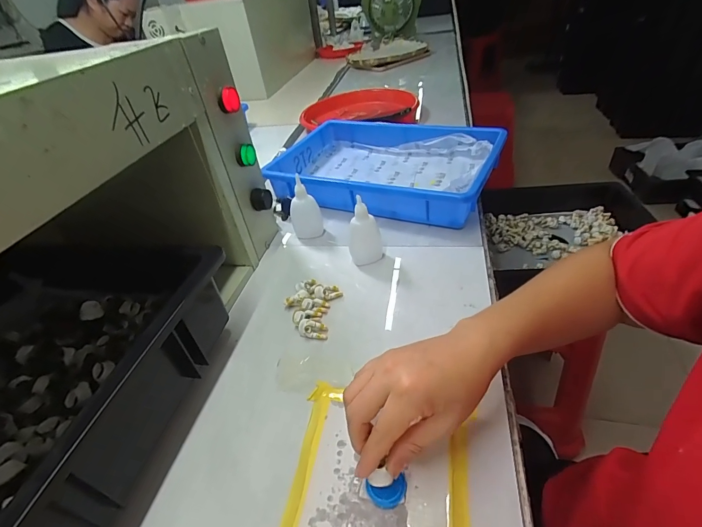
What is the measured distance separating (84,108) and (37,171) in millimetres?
63

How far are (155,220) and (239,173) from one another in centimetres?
12.4

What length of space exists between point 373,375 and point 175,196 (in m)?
0.343

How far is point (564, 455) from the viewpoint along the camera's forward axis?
90.4cm

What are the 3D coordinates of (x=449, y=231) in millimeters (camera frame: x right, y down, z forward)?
(141, -46, 523)

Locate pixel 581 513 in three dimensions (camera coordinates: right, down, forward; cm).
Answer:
(22.3, 24.3, 35.3)

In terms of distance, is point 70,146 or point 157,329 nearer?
point 70,146

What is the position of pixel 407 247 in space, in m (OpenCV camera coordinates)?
(0.078, -0.022, 0.507)

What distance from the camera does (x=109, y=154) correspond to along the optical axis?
0.285 m

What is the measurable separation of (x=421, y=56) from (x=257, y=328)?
122.2 cm

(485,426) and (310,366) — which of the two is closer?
(485,426)

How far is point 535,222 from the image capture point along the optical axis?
34.24 inches

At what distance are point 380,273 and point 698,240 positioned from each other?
303 millimetres

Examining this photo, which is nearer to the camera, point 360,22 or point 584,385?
point 584,385

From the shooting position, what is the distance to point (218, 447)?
31.7 centimetres

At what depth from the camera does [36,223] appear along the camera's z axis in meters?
0.231

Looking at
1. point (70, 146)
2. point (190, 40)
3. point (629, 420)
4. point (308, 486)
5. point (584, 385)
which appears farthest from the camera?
point (629, 420)

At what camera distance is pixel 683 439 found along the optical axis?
0.833 feet

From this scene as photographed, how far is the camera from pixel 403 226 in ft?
1.798

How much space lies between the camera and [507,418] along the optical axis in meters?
0.317

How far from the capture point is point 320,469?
0.973 feet

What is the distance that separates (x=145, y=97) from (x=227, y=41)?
95.6 cm

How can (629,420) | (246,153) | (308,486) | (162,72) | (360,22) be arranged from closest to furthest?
(308,486)
(162,72)
(246,153)
(629,420)
(360,22)
